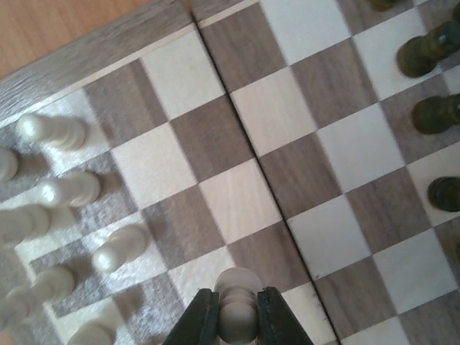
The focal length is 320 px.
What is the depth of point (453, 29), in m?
0.111
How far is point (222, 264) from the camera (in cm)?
14.6
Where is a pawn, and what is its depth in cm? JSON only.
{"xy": [54, 284], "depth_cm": 13.9}
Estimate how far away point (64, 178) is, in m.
0.127
